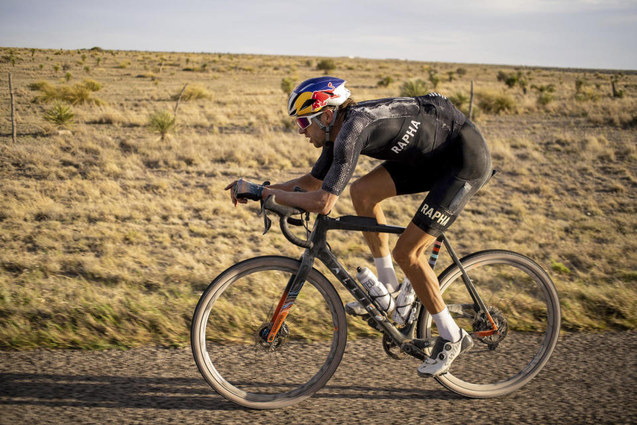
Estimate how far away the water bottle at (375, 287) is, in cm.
300.6
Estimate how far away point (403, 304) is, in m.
3.055
